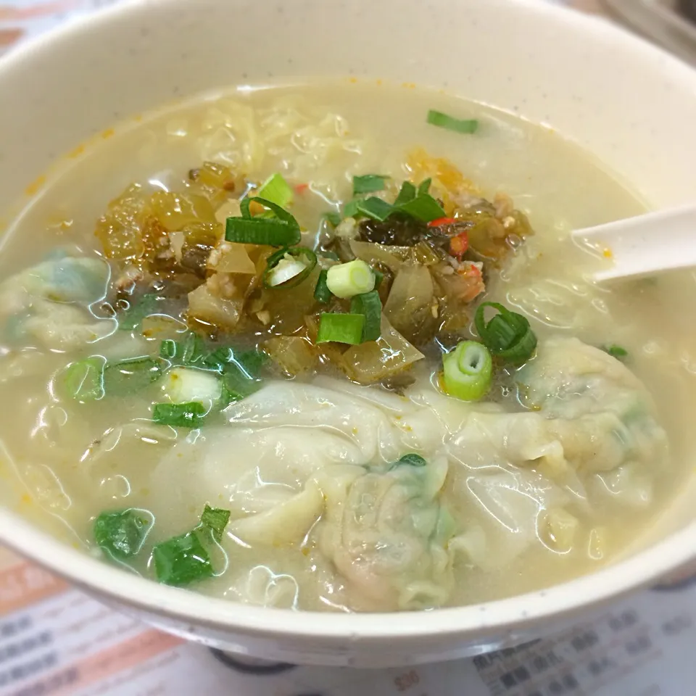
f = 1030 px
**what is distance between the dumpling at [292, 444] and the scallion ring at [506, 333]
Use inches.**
2.2 inches

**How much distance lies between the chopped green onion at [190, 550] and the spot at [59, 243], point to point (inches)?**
3.8 inches

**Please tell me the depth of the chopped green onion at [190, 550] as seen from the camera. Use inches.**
7.9 inches

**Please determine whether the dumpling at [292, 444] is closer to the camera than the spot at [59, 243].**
yes

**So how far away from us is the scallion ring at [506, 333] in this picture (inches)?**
9.1 inches

